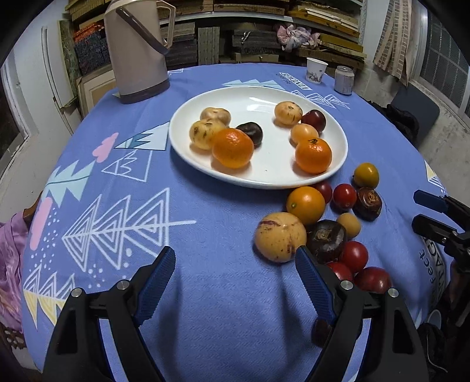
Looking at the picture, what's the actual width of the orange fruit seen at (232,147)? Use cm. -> Around 4.4 centimeters across.
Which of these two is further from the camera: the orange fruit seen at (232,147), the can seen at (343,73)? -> The can is farther.
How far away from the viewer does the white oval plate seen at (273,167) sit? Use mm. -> It's 213 millimeters away.
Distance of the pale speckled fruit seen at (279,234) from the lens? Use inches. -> Depth: 5.3 inches.
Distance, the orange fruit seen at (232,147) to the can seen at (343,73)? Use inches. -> It's about 20.1 inches.
